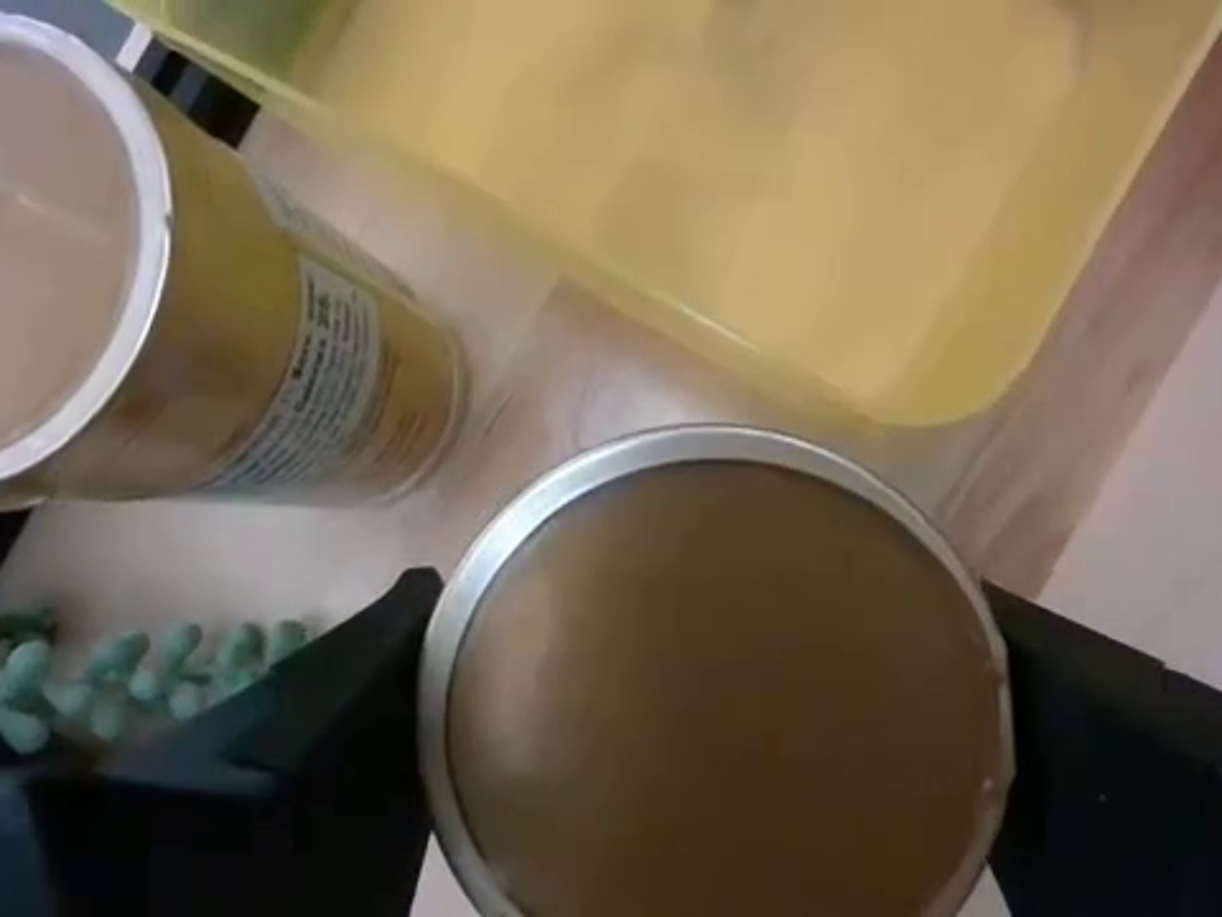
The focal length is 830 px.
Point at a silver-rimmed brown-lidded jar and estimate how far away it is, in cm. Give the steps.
Location: (714, 676)
Edges: (421, 669), (1006, 669)
Size in the image = 1006 − 421 = 585 px
True size ≈ 5.6 cm
Distance from the camera = focal length × true size ÷ size in the image = 830 × 5.6 ÷ 585 = 7.9 cm
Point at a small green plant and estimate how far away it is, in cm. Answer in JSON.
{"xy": [21, 676], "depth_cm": 16.5}
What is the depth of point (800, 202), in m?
0.209
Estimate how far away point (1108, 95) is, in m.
0.199
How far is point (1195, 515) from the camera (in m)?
0.191
